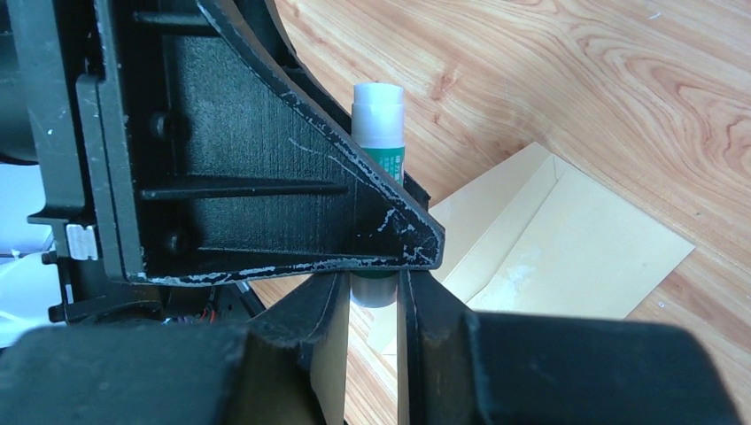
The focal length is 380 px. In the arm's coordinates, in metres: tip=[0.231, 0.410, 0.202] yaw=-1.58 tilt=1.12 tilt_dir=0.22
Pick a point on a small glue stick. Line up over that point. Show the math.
Small glue stick: pixel (379, 97)
Spot straight below the gripper: (356, 256)
Offset right in the image ≈ 0.028 m
Offset up in the image ≈ 0.043 m
Image right, in the arm's axes = (cos(yaw), sin(yaw)) = (cos(-1.58), sin(-1.58)) = (-0.009, -1.000)
Image up, in the arm's axes = (-sin(yaw), cos(yaw)) = (1.000, -0.009)
Move = offset right × image right + offset up × image up = 0.028 × (-0.009, -1.000) + 0.043 × (1.000, -0.009) = (0.043, -0.028) m
Goal = tip + move = (0.231, 0.410) + (0.043, -0.028) = (0.274, 0.382) m
Length of the move = √(0.043² + (-0.028)²) = 0.051 m
Lined up before moving (within 0.02 m)? 0.051 ≥ 0.02, so no
